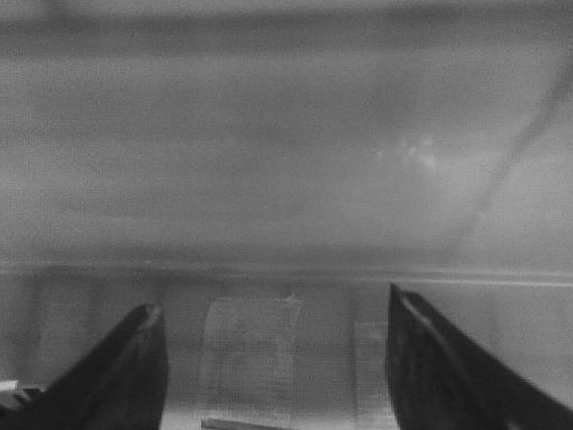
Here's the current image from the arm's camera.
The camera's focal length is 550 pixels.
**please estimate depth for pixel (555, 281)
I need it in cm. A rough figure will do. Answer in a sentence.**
I'd estimate 18 centimeters.

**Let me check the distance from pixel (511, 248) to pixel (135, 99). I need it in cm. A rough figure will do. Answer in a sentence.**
The distance is about 12 centimeters.

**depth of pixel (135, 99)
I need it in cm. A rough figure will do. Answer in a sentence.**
The camera is 11 centimeters from pixel (135, 99).

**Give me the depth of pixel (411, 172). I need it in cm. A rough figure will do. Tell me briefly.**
Roughly 13 centimeters from the viewpoint.

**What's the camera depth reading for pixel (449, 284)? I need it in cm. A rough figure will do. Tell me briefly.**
Close to 18 centimeters.

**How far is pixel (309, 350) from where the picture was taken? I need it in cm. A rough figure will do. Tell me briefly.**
18 centimeters from the camera.

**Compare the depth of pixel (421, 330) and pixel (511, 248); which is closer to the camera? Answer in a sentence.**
That would be pixel (421, 330).

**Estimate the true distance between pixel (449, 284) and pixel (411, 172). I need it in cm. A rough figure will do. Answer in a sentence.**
It's about 6 centimeters.

